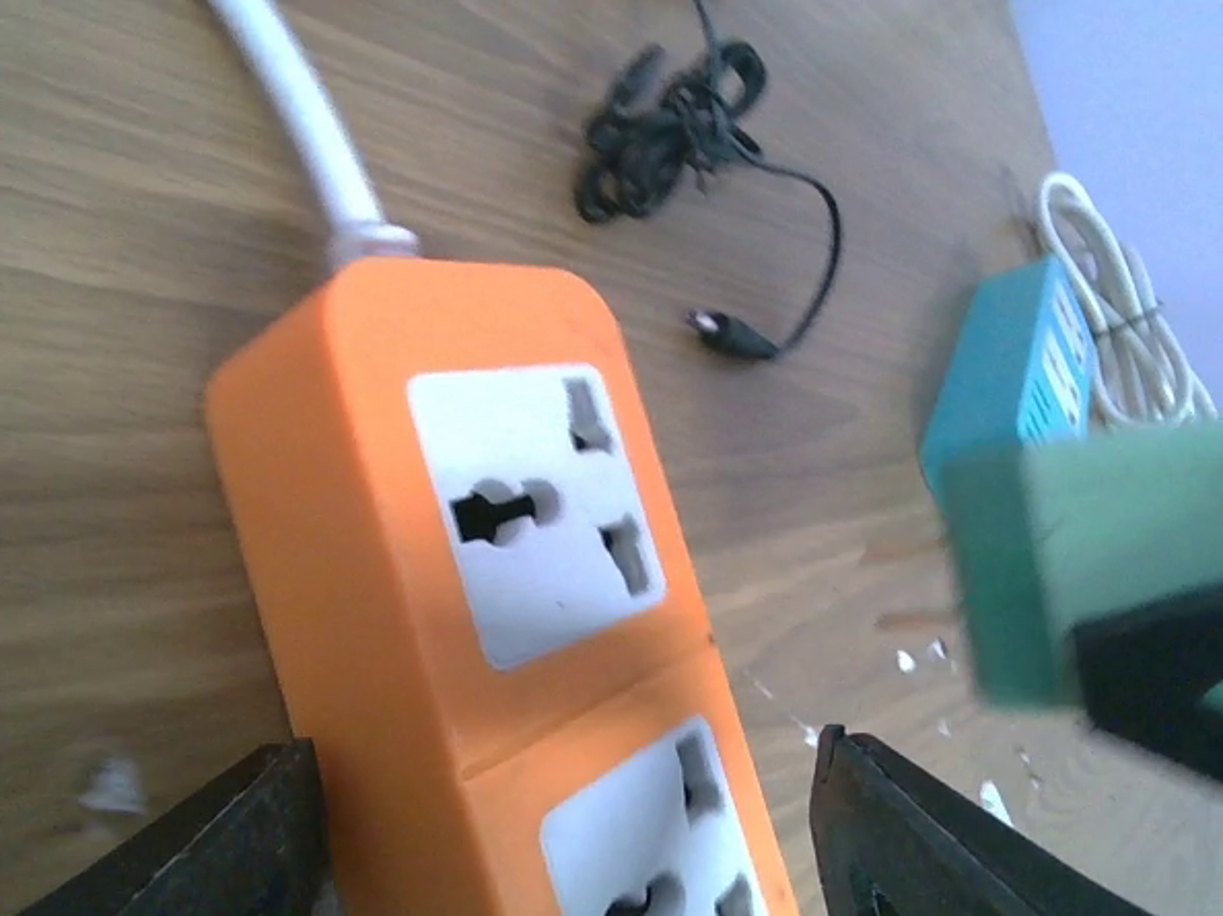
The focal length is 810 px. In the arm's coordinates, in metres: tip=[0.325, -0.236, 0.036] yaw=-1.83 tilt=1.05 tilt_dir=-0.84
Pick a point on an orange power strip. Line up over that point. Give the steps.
Orange power strip: pixel (507, 783)
Spot straight below the gripper: (567, 792)
Gap right in the picture ≈ -0.014 m
Gap up in the picture ≈ 0.001 m
Picture right, in the arm's axes = (cos(yaw), sin(yaw)) = (cos(-1.83), sin(-1.83)) = (-0.256, -0.967)
Picture up, in the arm's axes = (-sin(yaw), cos(yaw)) = (0.967, -0.256)
Move = gap right × picture right + gap up × picture up = -0.014 × (-0.256, -0.967) + 0.001 × (0.967, -0.256) = (0.005, 0.013) m
New position = tip + move = (0.325, -0.236) + (0.005, 0.013) = (0.330, -0.223) m
Distance to move = √(0.005² + 0.013²) = 0.014 m
Lined up before moving (within 0.02 m)? 0.014 < 0.02, so yes
